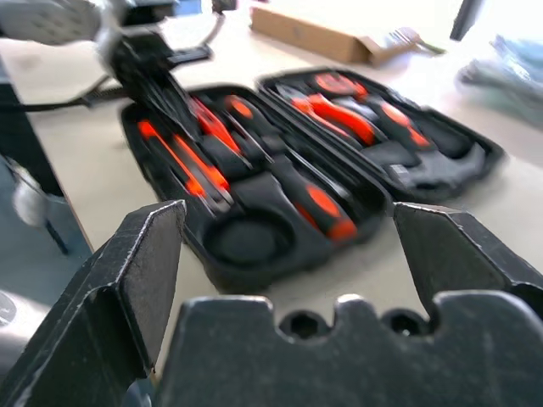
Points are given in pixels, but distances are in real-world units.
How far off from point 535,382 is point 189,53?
34.0 cm

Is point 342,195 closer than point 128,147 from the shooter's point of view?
Yes

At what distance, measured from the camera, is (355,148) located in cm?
28.5

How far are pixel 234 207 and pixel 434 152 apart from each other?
18.8cm

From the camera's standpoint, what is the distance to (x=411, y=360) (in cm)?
4.4

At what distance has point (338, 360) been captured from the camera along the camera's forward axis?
4.5 centimetres

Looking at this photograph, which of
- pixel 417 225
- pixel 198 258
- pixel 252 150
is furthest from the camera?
pixel 252 150

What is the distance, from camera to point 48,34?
1.075 feet

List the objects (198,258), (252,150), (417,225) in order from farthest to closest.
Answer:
(252,150) > (198,258) > (417,225)

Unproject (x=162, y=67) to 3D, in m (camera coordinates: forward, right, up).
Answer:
(0.301, -0.094, 0.124)

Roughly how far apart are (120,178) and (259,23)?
52.2cm

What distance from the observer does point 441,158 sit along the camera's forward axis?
0.289m

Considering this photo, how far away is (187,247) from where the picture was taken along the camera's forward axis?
0.759 feet

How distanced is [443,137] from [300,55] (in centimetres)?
33.6

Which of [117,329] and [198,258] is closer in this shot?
[117,329]

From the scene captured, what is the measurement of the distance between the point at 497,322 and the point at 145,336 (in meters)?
0.060

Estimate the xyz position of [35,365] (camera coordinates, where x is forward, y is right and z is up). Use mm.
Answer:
(49, -35, -24)

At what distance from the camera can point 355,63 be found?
0.555m

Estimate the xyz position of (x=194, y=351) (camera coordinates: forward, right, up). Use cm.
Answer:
(4.5, -1.0, -2.0)

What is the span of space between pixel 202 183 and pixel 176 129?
7.5 centimetres

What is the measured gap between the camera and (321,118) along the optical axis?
350mm

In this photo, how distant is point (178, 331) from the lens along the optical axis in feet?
0.158

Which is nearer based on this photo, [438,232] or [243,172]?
[438,232]
